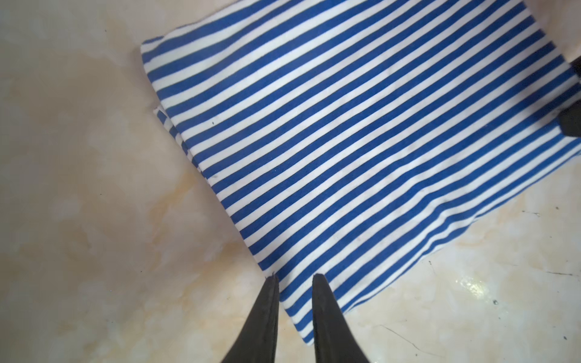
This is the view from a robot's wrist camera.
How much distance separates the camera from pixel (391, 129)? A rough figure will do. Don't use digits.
One hundred thirty-three millimetres.
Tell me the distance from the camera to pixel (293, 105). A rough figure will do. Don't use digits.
One hundred twenty-six millimetres.
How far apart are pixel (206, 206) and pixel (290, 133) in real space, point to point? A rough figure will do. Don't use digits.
Seventy-three millimetres.
